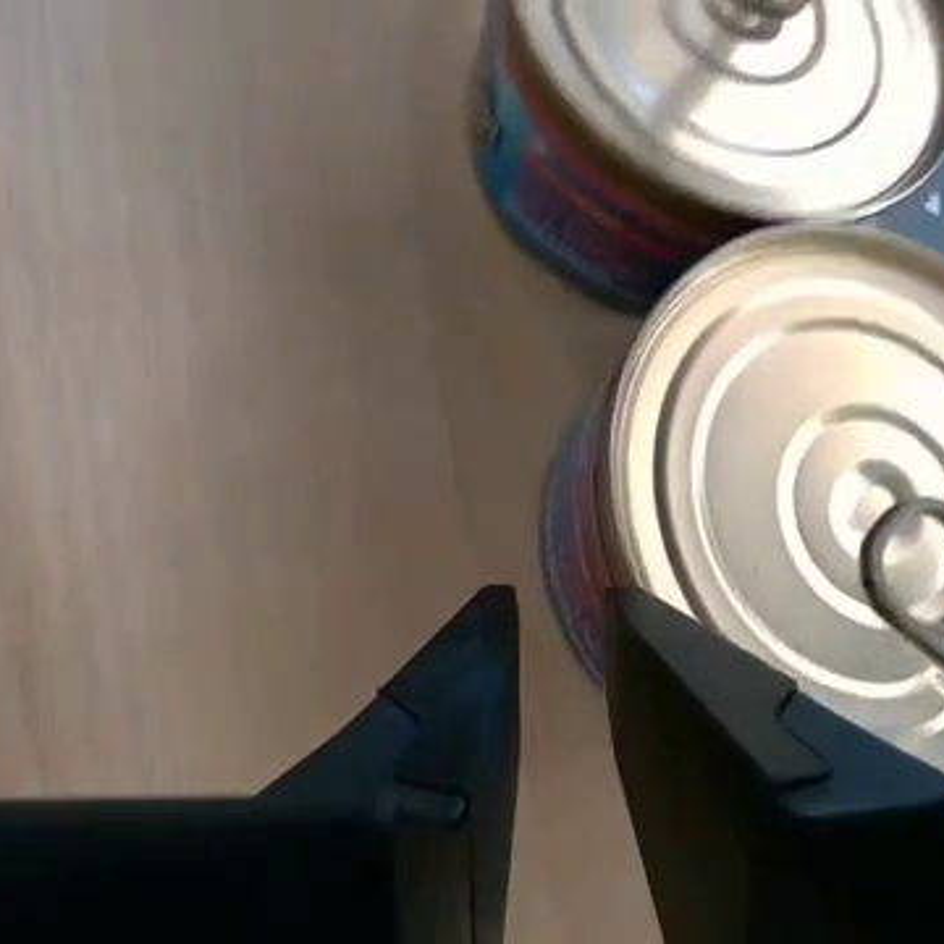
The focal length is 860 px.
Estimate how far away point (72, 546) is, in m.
0.135
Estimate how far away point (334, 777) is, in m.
0.061
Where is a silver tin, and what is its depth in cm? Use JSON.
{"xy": [777, 103], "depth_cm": 13.8}
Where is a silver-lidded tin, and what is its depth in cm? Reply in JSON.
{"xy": [840, 394], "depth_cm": 13.0}
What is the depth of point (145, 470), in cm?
14.1
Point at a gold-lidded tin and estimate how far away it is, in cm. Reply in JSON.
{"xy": [690, 119], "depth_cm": 13.3}
